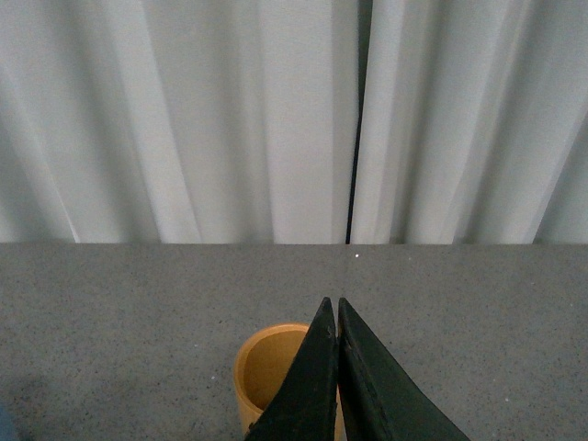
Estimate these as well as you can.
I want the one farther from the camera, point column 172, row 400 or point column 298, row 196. point column 298, row 196
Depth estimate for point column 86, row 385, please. 388 mm
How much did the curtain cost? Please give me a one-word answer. Unknown
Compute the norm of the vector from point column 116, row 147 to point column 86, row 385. 342 mm
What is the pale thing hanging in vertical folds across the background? It looks like a curtain.
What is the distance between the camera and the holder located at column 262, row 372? 289 mm
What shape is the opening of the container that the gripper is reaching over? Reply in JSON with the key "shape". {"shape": "round"}
